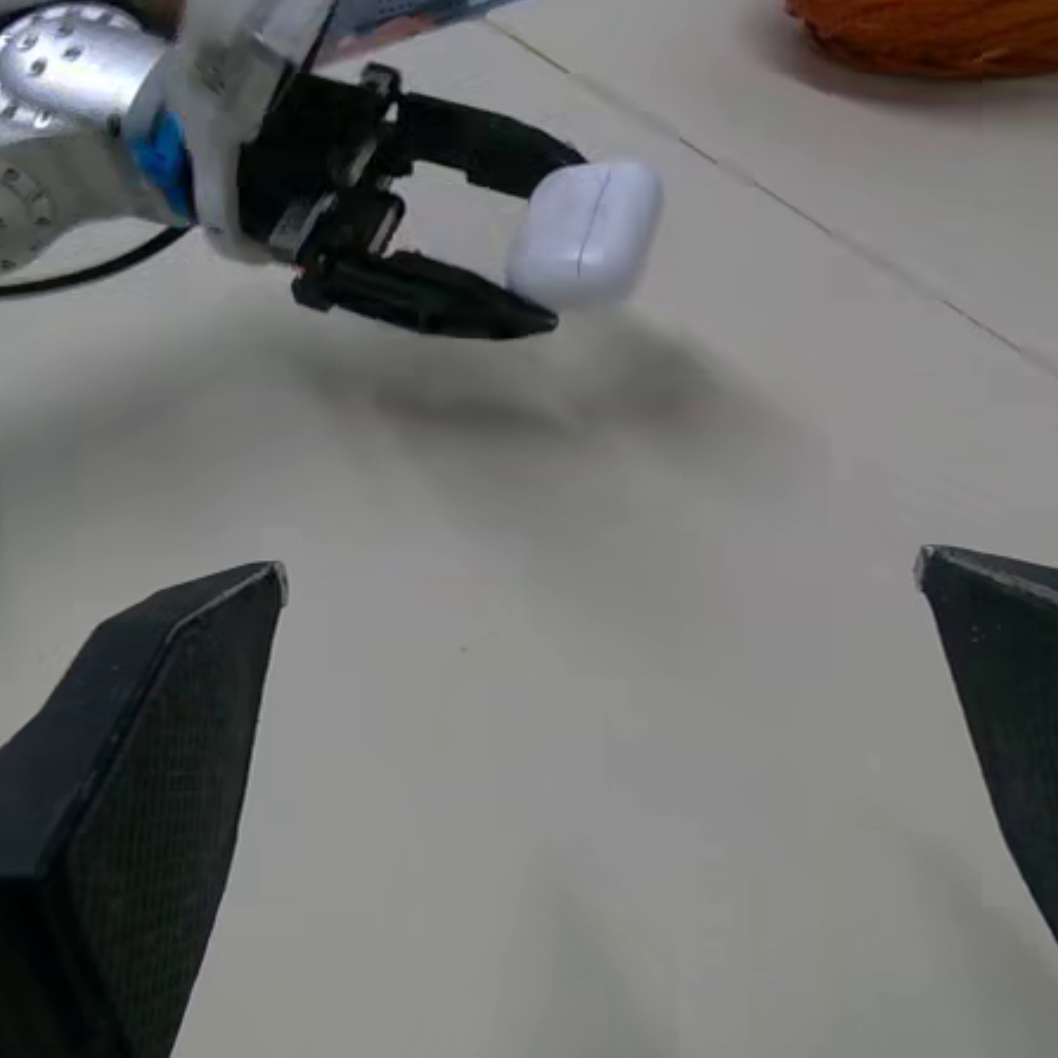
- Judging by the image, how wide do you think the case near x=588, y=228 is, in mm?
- roughly 45 mm
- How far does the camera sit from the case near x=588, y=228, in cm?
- roughly 29.8 cm
